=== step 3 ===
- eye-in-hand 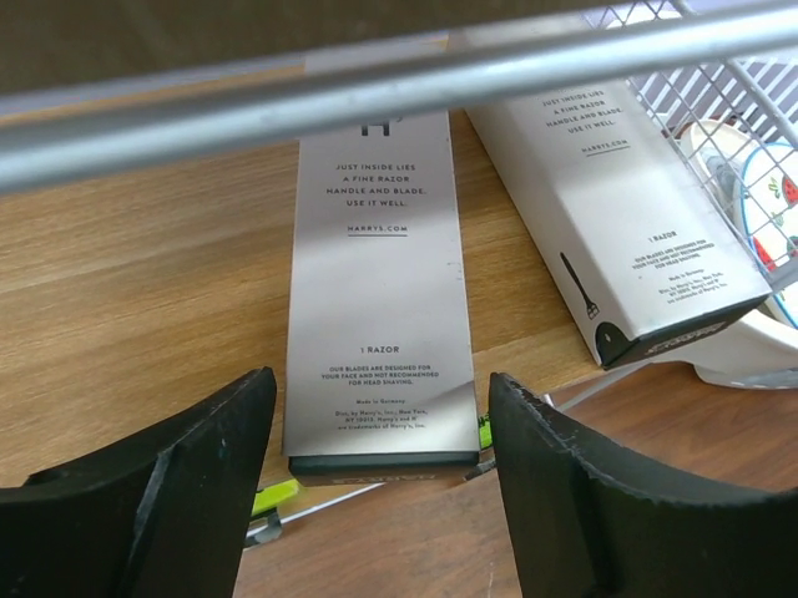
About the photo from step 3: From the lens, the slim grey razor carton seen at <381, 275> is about 15.6 centimetres away.
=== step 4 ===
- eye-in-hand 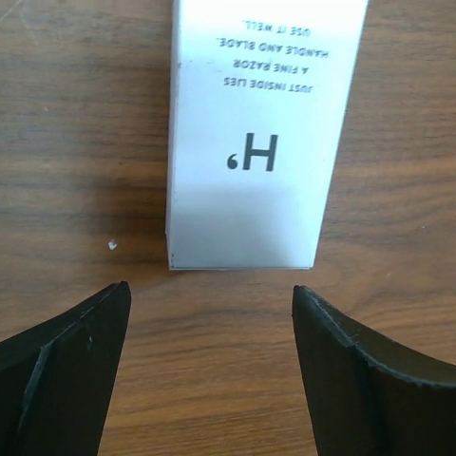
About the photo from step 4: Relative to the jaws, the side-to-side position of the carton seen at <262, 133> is 1.8 centimetres to the right.
